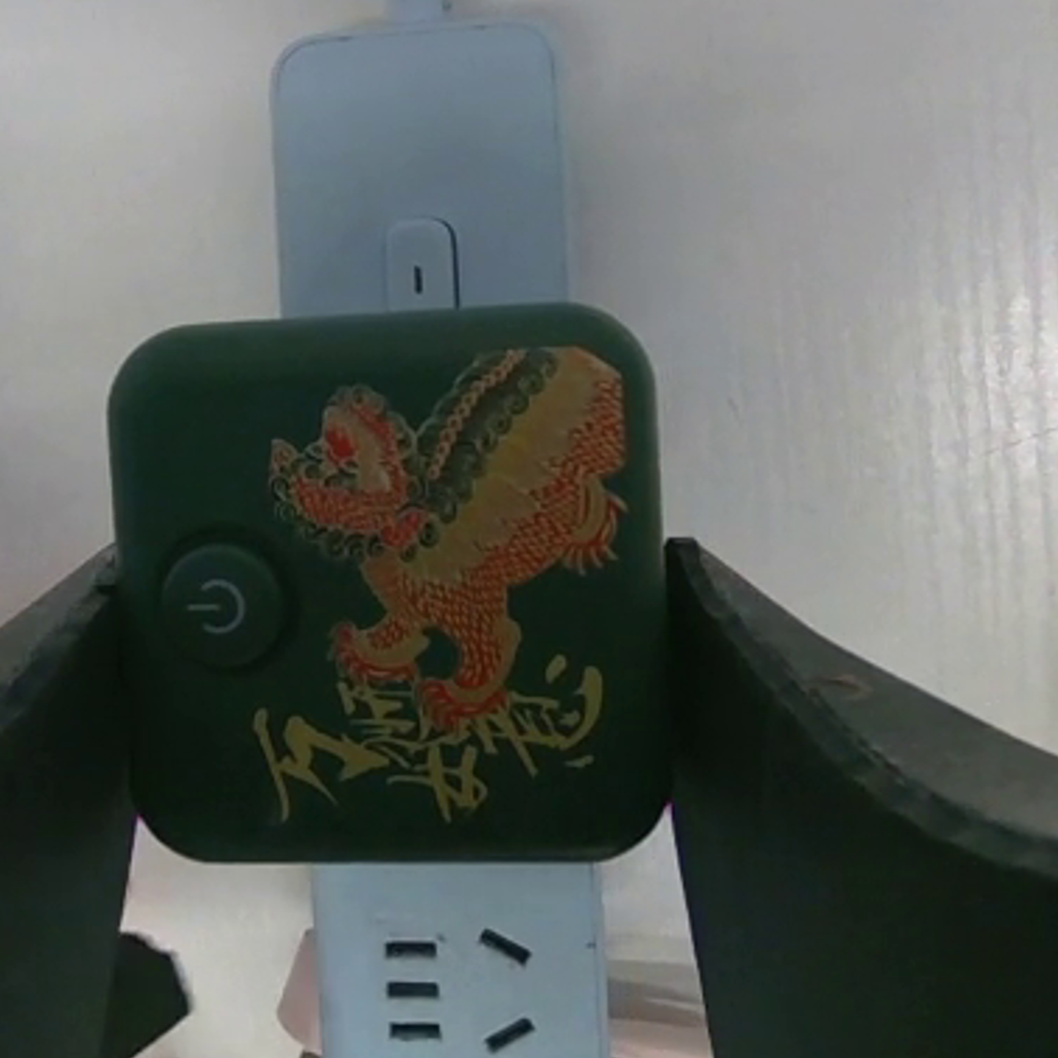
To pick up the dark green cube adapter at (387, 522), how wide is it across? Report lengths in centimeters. 5.3 centimeters
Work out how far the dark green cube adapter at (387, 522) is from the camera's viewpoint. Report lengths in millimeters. 120 millimeters
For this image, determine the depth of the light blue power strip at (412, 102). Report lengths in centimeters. 18.8 centimeters
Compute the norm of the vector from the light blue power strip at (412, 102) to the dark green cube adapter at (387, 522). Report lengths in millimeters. 89 millimeters
